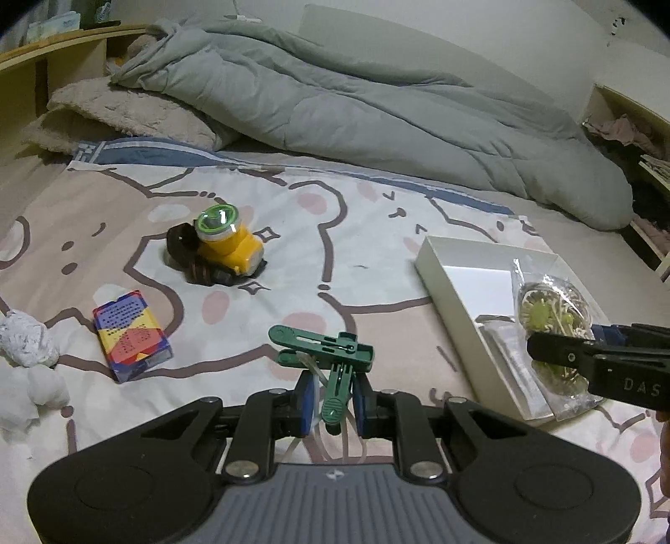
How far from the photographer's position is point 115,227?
1.139ft

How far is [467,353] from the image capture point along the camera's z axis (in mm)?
310

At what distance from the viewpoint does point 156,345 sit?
0.813 ft

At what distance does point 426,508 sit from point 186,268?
356mm

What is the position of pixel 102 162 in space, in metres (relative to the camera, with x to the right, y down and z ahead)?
(-0.429, -0.266, 0.417)

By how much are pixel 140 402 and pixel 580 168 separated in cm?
133.6

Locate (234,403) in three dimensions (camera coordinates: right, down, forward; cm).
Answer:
(-8.2, 8.1, 24.0)

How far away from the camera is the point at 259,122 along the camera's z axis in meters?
0.558

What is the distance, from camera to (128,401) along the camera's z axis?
0.215 meters

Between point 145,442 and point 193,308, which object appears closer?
point 145,442

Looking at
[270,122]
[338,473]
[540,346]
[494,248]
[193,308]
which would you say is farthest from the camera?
[270,122]

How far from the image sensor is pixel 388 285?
389mm

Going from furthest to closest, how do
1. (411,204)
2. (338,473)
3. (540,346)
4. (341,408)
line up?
(411,204)
(540,346)
(341,408)
(338,473)

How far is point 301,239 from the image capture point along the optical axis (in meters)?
0.413

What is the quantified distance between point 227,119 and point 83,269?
43.7 cm

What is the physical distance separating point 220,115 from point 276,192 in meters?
0.272

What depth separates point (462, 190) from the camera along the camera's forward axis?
0.696 meters

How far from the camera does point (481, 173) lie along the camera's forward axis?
0.714m

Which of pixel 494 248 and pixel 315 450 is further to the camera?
pixel 494 248

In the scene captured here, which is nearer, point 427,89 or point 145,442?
point 145,442

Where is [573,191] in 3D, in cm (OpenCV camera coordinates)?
(79.6, -38.1, 76.3)

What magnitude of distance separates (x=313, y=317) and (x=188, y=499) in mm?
279

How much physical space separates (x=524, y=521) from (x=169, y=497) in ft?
0.220
